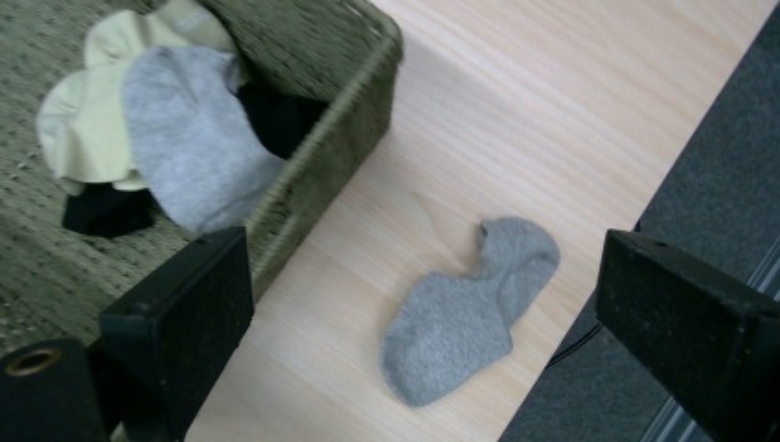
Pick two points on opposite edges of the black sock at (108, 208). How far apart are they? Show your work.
Actual size ≈ 3.4 cm
Edges: (108, 183), (108, 236)
Size in the image = 236 - 183 = 53 px
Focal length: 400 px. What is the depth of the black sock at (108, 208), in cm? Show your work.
Depth = focal length * actual size / size in the image = 400 * 3.4 / 53 = 25.7 cm
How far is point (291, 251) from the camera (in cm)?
26.1
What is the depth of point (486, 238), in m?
0.26
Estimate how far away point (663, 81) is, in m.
0.29
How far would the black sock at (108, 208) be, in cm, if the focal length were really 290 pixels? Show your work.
Depth = focal length * actual size / size in the image = 290 * 3.4 / 53 = 18.6 cm
